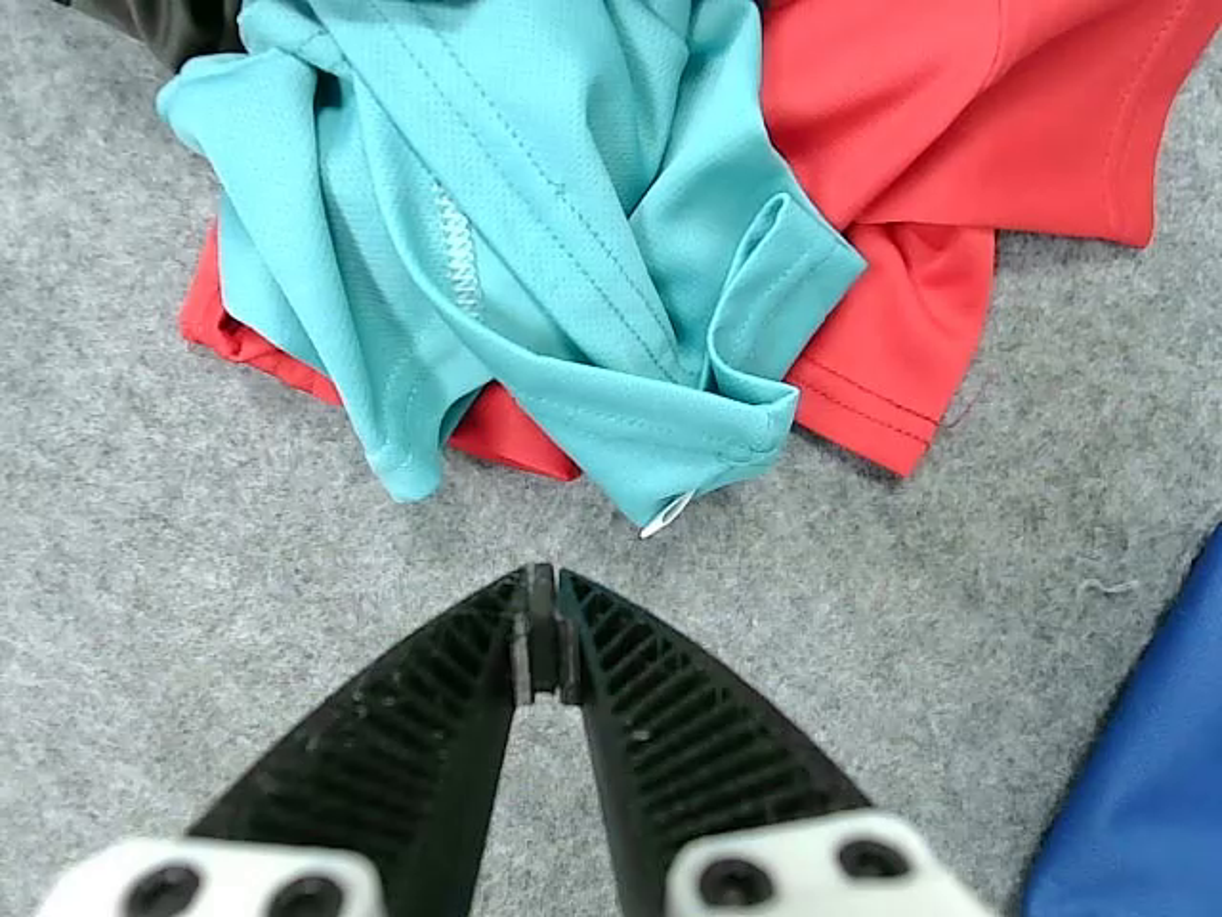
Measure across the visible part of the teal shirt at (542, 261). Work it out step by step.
Physical size ≈ 15.6 cm
Edges: (220, 261), (860, 261)
Size in the image = 860 - 220 = 640 px
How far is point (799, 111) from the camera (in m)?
0.206
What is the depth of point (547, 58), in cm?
17.1
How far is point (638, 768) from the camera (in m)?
0.091
